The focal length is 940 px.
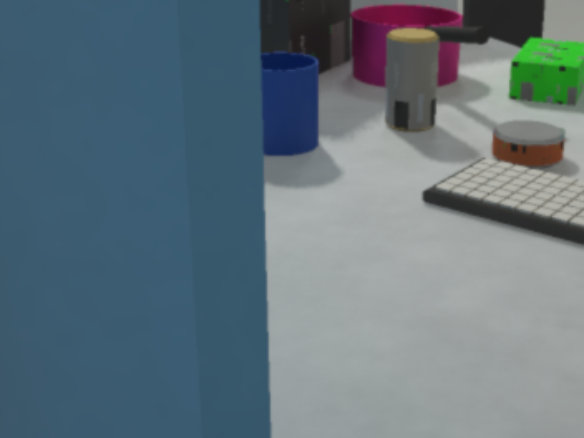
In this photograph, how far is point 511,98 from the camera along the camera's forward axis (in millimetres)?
1327

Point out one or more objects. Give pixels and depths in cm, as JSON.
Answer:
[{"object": "box", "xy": [549, 72], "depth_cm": 129.1}, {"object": "mug", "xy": [289, 103], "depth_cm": 109.1}, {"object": "can", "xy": [412, 80], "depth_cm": 116.3}]

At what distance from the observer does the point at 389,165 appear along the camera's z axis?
3.553 ft

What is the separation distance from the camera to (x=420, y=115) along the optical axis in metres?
1.182

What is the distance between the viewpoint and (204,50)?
0.740ft

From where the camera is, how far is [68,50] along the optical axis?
33.4cm

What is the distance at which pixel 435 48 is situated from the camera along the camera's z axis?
3.806 ft

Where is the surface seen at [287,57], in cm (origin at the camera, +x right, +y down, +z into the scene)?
(-0.5, -19.8, 115.5)

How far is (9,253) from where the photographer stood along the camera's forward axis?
583 mm

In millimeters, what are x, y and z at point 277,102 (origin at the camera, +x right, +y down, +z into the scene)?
(-16, -135, 1089)

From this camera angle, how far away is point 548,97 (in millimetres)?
1305
